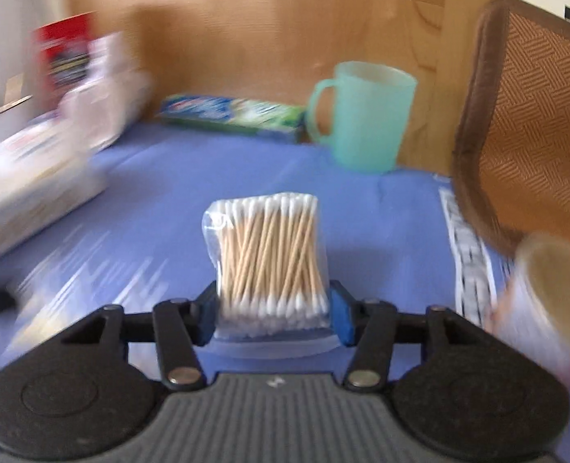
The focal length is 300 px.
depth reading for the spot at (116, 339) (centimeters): 6.9
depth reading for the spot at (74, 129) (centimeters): 21.4
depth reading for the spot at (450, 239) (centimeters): 20.3
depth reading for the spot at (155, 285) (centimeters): 16.4
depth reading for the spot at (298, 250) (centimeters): 12.9
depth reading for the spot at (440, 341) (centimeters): 7.0
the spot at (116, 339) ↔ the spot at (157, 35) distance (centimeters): 48.0
